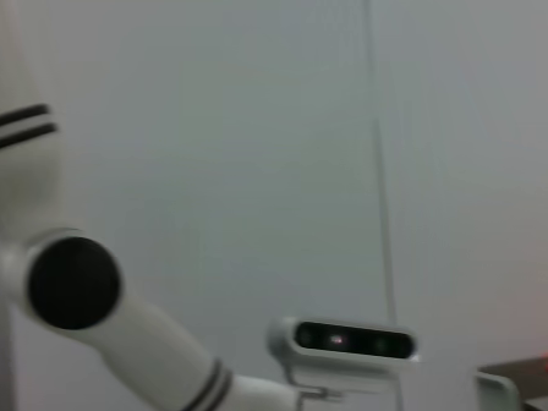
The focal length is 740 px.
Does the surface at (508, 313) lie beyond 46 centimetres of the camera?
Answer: yep
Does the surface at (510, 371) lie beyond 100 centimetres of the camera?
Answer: nope
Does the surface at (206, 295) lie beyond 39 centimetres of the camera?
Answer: yep
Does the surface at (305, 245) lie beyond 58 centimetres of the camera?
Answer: yep
